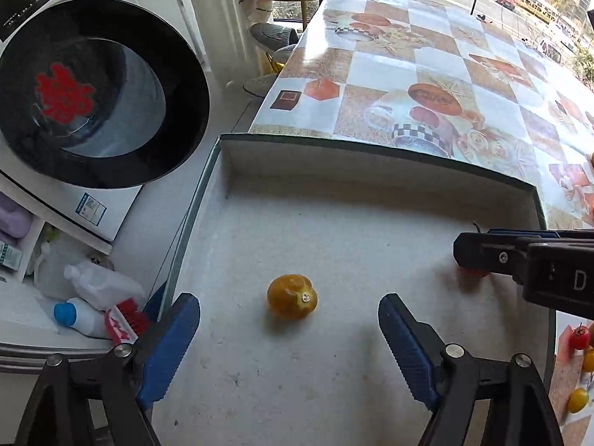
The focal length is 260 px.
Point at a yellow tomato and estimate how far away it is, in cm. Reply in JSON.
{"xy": [291, 297], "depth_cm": 11.8}
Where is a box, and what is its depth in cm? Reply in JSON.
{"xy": [372, 172], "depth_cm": 14.9}
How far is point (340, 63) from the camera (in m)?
0.218
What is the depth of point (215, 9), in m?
0.675
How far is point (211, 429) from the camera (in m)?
0.109
